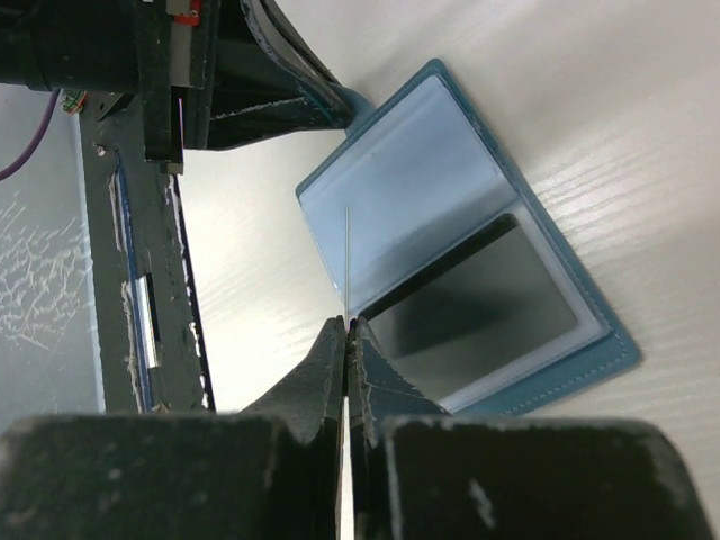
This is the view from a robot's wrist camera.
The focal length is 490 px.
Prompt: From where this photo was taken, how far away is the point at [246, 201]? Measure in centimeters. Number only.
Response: 30.3

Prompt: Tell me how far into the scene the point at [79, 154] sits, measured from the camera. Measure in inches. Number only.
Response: 17.5

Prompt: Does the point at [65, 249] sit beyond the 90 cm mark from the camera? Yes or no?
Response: no

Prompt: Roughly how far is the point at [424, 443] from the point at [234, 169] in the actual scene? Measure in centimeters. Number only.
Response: 30.6

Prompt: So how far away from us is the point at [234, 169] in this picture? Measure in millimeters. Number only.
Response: 316

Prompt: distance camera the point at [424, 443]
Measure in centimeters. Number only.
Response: 3.3

